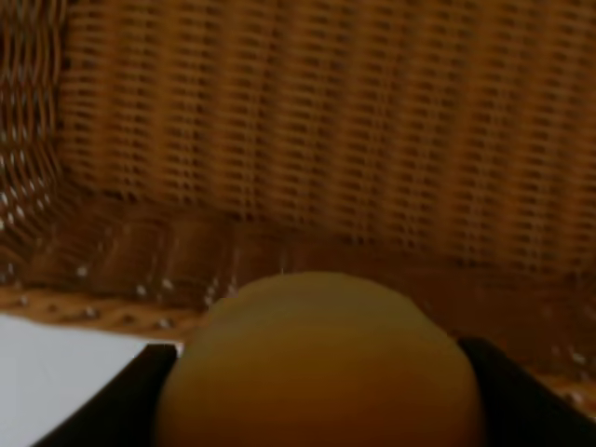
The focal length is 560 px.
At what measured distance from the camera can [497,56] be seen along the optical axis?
0.238 m

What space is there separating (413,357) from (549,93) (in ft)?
0.627

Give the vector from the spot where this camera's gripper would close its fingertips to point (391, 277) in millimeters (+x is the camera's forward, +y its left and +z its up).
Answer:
(107, -33, 11)

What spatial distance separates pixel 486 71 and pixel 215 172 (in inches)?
4.83

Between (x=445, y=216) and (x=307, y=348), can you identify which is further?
(x=445, y=216)

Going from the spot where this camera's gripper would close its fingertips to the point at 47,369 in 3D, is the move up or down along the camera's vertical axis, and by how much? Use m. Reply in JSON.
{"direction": "down", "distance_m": 0.036}

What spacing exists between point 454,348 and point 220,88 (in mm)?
169

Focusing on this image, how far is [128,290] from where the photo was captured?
0.194 metres

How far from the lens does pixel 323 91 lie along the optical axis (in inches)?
9.46

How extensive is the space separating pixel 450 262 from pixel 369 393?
169 millimetres

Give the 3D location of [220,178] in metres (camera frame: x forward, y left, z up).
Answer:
(0.240, 0.033, 0.021)

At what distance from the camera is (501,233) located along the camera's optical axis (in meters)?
0.245

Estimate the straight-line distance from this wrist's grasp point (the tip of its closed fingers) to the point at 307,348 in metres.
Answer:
0.031

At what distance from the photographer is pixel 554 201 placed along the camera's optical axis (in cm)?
24.3

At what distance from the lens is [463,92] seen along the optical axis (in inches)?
9.48

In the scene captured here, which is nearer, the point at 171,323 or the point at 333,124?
the point at 171,323

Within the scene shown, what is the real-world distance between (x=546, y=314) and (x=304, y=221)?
0.104 metres

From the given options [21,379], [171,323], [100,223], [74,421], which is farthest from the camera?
[21,379]

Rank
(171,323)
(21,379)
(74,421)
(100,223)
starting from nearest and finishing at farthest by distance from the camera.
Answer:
(74,421) < (171,323) < (100,223) < (21,379)

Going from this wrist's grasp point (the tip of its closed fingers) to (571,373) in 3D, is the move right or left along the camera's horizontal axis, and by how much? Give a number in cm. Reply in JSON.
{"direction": "right", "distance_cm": 8.9}

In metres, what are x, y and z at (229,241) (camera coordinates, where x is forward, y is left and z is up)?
(0.227, 0.027, -0.006)

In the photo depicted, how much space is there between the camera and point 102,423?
0.085 meters

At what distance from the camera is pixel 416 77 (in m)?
0.240

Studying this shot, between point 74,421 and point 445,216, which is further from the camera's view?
point 445,216

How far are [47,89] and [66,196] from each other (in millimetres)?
44

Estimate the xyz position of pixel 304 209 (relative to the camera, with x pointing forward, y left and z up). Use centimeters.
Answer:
(24.4, -0.3, 0.8)

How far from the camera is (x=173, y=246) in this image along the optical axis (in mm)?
218
